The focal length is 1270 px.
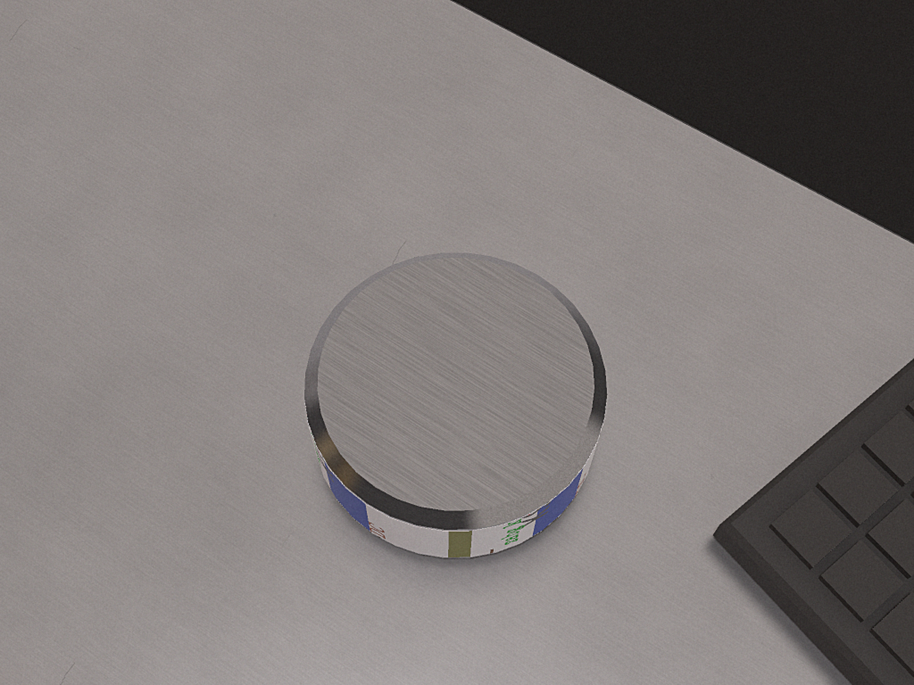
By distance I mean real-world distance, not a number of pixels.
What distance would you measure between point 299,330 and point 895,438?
0.181 meters

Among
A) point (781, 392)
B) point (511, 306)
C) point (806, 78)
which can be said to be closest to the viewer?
point (511, 306)

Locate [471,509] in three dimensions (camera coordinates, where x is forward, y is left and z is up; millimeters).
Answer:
(338, -4, -44)

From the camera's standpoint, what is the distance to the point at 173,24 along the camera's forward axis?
0.451 metres

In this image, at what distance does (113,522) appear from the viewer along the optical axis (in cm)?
37.1

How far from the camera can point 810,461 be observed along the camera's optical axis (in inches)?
14.45

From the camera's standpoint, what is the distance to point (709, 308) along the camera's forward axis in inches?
15.90

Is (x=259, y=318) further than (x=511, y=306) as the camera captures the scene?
Yes

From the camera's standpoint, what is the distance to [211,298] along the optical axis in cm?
40.4

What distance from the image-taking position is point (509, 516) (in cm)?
34.0

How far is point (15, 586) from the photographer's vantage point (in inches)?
14.29

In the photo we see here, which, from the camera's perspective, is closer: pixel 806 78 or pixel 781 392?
pixel 781 392

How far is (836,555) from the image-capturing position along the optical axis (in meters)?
0.355

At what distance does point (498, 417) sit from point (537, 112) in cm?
13.3

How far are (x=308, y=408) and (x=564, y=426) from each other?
71 millimetres

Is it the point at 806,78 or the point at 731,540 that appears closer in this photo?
the point at 731,540

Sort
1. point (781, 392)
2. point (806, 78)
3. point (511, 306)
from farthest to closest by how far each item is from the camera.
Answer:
point (806, 78), point (781, 392), point (511, 306)

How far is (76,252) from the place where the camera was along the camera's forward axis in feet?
1.346

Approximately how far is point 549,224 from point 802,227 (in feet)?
0.272

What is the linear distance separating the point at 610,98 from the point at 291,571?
7.66 inches

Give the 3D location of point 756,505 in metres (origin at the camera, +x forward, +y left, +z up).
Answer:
(0.361, -0.085, -0.046)

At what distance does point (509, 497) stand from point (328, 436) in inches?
2.05

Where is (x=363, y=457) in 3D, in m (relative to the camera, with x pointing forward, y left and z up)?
(0.344, 0.025, -0.031)
